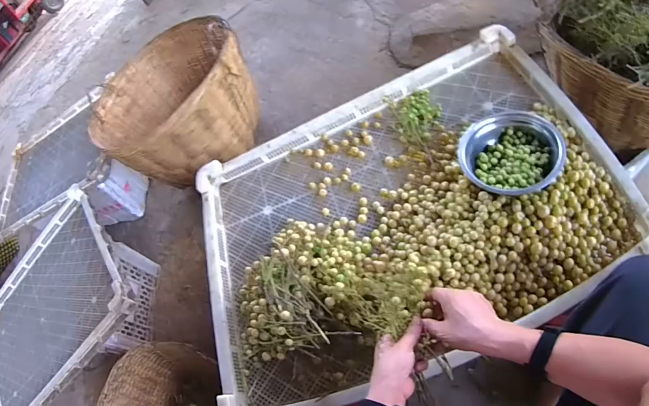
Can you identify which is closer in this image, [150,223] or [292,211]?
[292,211]

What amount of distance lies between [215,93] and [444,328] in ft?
2.852

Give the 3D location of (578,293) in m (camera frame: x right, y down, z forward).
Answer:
(0.368, 0.145, 0.465)

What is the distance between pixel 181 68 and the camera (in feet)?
4.739

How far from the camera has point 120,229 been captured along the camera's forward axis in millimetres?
1522

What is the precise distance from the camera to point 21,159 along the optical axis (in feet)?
5.358

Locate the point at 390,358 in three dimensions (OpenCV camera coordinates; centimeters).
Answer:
(8.5, 19.7, 45.6)

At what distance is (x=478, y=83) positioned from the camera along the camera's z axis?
0.789m

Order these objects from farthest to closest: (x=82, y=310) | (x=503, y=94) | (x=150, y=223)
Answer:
(x=150, y=223)
(x=82, y=310)
(x=503, y=94)

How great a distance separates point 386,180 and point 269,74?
41.62 inches

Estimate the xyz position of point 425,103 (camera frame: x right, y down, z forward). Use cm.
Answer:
(22.0, -20.7, 79.5)

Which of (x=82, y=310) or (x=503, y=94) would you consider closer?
(x=503, y=94)

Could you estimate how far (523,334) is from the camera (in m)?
0.396

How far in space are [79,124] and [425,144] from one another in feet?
5.086

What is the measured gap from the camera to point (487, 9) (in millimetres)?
1259

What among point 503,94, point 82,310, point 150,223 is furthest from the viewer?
point 150,223

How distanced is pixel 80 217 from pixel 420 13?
4.875ft

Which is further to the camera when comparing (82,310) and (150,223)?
(150,223)

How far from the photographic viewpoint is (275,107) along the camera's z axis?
146.9 centimetres

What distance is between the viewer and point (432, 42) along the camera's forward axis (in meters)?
1.286

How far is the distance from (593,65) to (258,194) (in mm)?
766

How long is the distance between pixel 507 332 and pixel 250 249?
558mm

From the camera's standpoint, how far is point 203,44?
138.9 cm
